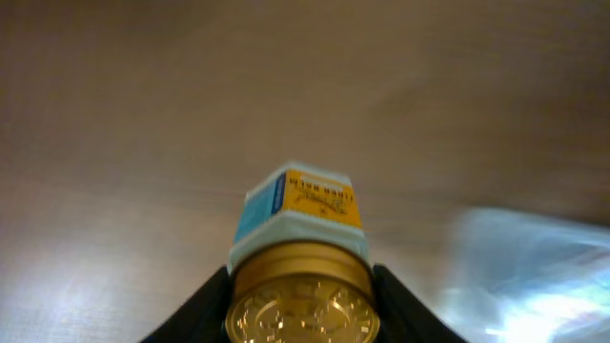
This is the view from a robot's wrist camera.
**Question:** Find the real distance, not the image one, between the point at (47, 78) and the point at (500, 57).
**Answer:** 36.5 cm

**Question:** What's the camera's distance to the point at (500, 57)?
**Answer:** 25.3 cm

**Question:** Estimate the distance from the camera to the point at (315, 269).
**Answer:** 7.3 cm

**Question:** How much distance lies between the point at (587, 91) and the point at (32, 219), point to point?
**Answer:** 47.6 cm

**Question:** Depth to the point at (47, 78), please.
**Answer:** 24.1 cm

